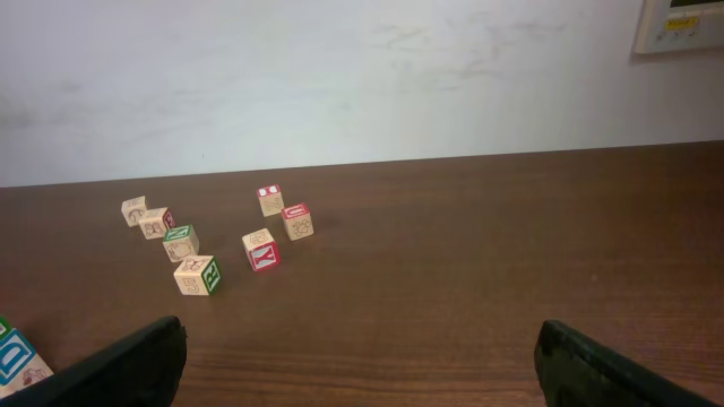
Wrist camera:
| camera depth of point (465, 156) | 0.614 metres |
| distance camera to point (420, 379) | 0.270 metres |
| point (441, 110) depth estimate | 0.580 metres |
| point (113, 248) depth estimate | 0.479 metres |
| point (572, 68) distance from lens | 0.533 metres |
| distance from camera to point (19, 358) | 0.281 metres |
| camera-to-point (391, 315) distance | 0.327 metres |
